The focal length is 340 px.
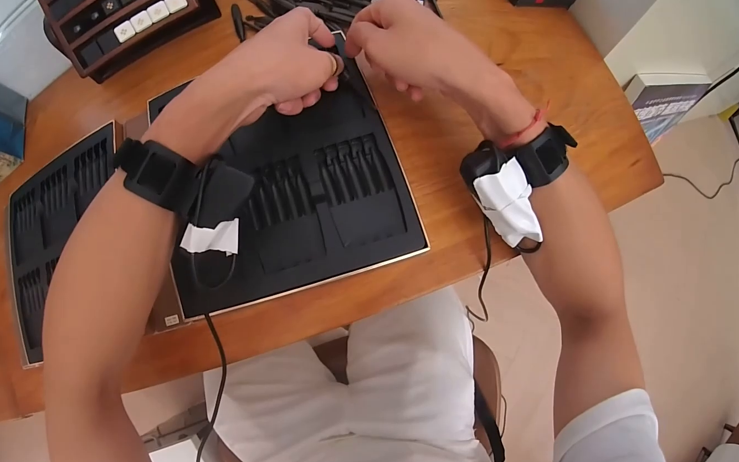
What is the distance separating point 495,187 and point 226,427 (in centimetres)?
52.2

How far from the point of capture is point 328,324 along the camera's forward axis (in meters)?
0.286

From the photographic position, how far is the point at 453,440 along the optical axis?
0.424 m

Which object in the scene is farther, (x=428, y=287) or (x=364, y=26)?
(x=428, y=287)

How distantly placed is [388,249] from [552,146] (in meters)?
0.158

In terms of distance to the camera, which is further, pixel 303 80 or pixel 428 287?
pixel 428 287

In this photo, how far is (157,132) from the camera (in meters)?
0.176

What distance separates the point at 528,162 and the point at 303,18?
213 mm

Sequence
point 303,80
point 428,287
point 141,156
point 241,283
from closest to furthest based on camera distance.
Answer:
point 141,156
point 303,80
point 241,283
point 428,287

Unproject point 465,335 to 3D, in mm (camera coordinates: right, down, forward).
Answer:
(161, 166, 527)

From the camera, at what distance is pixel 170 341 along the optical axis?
0.881 ft

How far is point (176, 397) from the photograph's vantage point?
1071mm

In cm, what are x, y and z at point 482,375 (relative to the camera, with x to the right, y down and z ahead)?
(20.5, 24.4, 53.4)

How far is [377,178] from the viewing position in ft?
0.977

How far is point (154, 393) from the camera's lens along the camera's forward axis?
105.4 cm

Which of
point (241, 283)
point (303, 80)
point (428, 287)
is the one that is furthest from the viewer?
point (428, 287)

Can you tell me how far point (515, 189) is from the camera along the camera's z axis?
0.236 meters

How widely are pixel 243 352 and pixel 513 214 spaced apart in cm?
25.4

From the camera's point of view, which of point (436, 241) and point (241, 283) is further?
point (436, 241)

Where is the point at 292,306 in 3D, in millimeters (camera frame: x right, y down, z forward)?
(-65, 64, 280)

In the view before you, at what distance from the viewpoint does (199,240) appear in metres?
0.203

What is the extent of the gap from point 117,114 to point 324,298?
13.41 inches

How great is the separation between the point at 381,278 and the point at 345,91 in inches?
6.90
